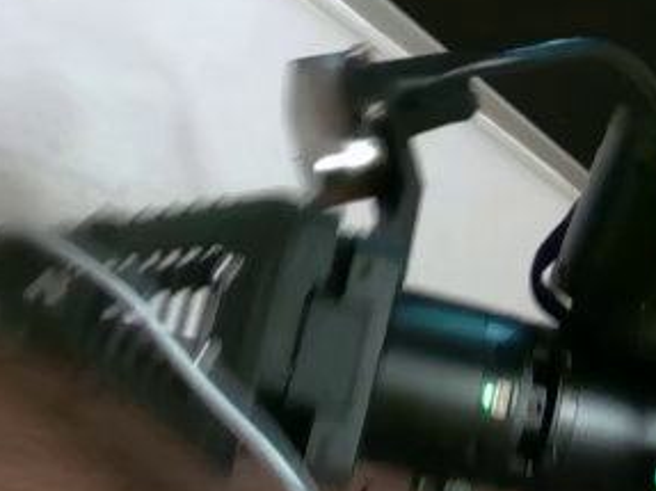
Which object, pixel 643,485 or pixel 298,391, has more distance to the camera?
=> pixel 643,485
Could you estimate how far pixel 449,69 is from the camera?
=> 22.8 cm
what is distance of pixel 584,487 to the camera
=> 20.5 cm
What depth does the camera see pixel 538,352 at?
=> 21.3 cm
Could you estimate how far pixel 270,158 is from the camera?
=> 62.2 cm
What distance separates pixel 234,161 from the camera?
=> 61.0 cm
